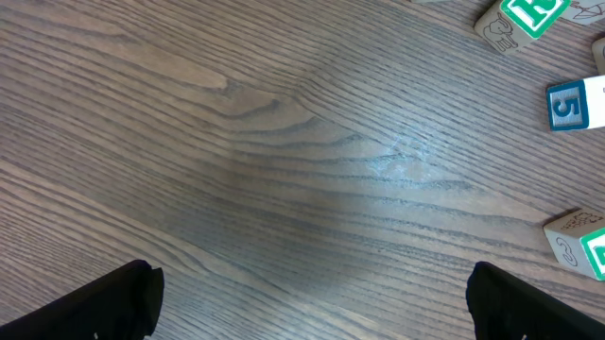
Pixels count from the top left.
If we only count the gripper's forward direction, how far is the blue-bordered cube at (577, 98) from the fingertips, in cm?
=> About 11.4cm, forward only.
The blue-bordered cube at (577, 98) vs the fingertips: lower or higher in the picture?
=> The blue-bordered cube at (577, 98) is higher in the picture.
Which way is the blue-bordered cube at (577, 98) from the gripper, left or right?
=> Right.
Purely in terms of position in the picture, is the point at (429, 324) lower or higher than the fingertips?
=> The point at (429, 324) is lower in the picture.
